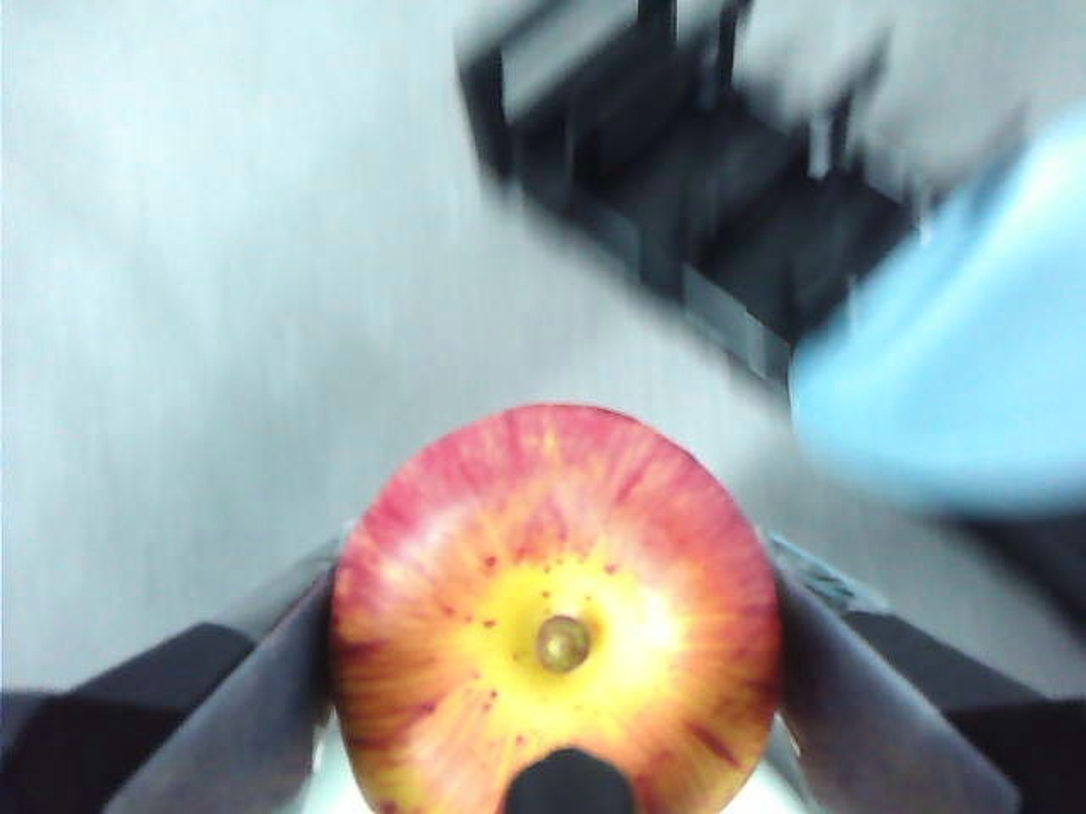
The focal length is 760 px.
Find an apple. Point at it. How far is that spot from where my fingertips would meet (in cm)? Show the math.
Where the fingertips would meet: pixel (555, 552), depth ≈ 13.4 cm
Apple: pixel (555, 585), depth ≈ 10.3 cm
Forward = object depth - fingertip depth = 10.3 - 13.4 = -3.1 cm
Right of the fingertips ≈ 0.0 cm
Down from the fingertips ≈ -0.1 cm
Distance = sqrt(forward^2 + right^2 + down^2) = sqrt((-3.1)^2 + 0.0^2 + (-0.1)^2) = 3.1 cm
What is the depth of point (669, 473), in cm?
11.2
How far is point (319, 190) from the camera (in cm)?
34.6
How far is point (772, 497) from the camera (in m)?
0.29
